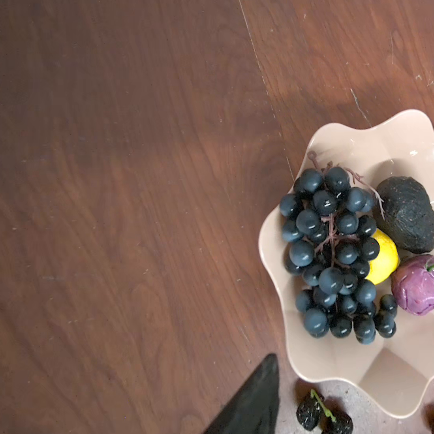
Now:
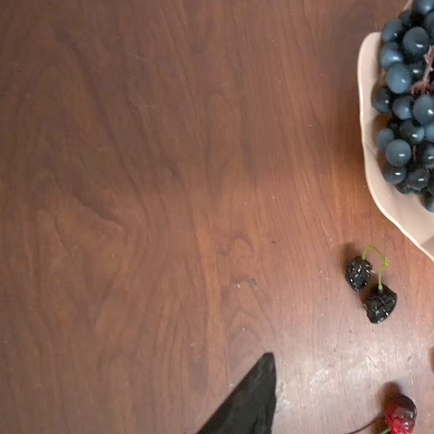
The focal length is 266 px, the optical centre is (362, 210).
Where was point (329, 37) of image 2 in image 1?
[243, 188]
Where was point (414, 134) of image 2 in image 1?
[326, 299]
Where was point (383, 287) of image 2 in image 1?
[336, 416]
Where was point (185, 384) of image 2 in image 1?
out of view
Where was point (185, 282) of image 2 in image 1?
out of view
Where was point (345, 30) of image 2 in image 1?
[257, 175]
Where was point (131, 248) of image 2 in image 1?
out of view
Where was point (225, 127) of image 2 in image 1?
[153, 314]
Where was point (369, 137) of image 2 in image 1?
[288, 301]
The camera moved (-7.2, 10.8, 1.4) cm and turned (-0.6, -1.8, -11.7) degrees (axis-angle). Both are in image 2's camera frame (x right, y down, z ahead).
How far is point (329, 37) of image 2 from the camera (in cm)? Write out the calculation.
Match in image 1: (243, 188)
Lens distortion: small, but non-square pixels can throw off triangulation
Depth ≈ 25.5 cm
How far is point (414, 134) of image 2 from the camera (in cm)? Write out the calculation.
Match in image 1: (326, 299)
Lens distortion: small, but non-square pixels can throw off triangulation
Depth ≈ 19.3 cm
